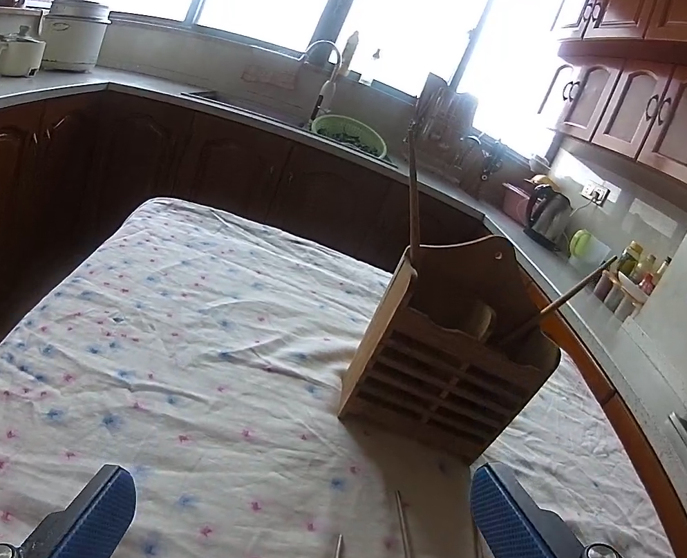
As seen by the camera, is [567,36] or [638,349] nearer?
[638,349]

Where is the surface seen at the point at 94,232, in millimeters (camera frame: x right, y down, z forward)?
(-968, -217, 1477)

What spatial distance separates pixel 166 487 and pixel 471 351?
239 mm

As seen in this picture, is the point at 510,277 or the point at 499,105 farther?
the point at 499,105

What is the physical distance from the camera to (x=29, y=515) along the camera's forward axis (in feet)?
0.528

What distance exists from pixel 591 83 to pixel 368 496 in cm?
187.7

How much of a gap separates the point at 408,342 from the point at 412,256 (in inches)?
2.88

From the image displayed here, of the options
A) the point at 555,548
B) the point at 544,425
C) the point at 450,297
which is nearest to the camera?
the point at 555,548

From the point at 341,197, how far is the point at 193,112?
0.590 m

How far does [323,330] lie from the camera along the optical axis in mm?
458

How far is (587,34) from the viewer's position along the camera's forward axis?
1350 millimetres

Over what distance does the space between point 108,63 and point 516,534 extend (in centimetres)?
231.2

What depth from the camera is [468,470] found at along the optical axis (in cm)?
35.8

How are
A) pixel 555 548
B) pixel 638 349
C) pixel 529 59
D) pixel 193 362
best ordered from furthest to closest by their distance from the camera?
pixel 529 59 → pixel 638 349 → pixel 193 362 → pixel 555 548

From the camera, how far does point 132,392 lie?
276mm

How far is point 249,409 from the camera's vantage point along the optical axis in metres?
0.315

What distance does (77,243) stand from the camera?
1.487 m

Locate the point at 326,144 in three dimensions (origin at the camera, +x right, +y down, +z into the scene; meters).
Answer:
(-0.049, -0.454, 1.391)

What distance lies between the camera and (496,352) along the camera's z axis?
0.315 meters

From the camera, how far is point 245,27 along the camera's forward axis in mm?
1855

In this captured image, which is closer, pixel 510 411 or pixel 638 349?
pixel 510 411

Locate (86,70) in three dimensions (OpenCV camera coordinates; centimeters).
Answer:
(-95.9, -87.3, 131.3)

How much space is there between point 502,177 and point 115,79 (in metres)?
1.699
